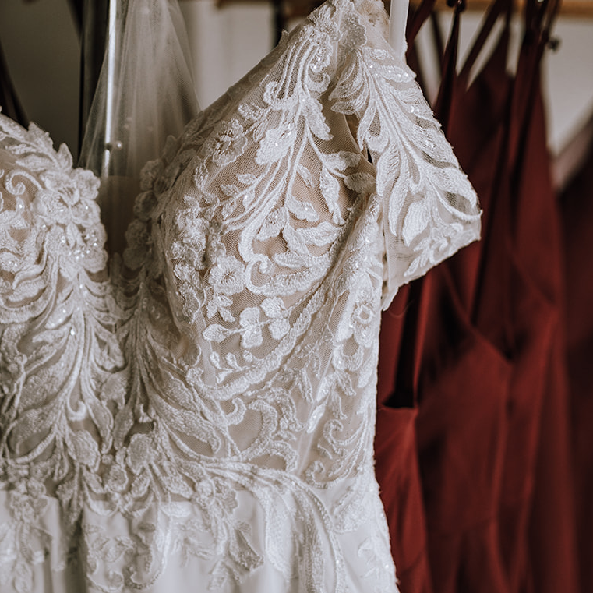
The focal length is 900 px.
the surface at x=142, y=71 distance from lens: 62.1 centimetres
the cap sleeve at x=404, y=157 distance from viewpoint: 53.4 centimetres
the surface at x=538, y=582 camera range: 80.6 centimetres
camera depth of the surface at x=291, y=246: 54.7 centimetres
